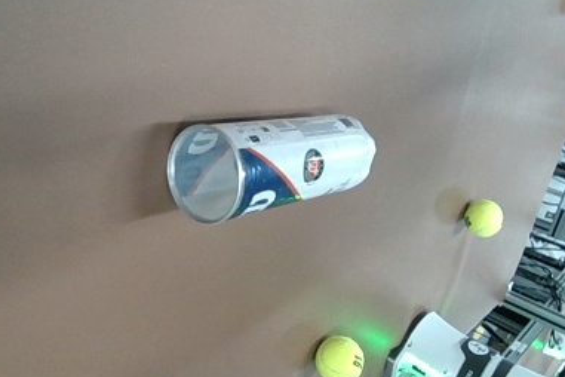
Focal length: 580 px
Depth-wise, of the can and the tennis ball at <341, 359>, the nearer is the can.
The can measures 6.8 centimeters across.
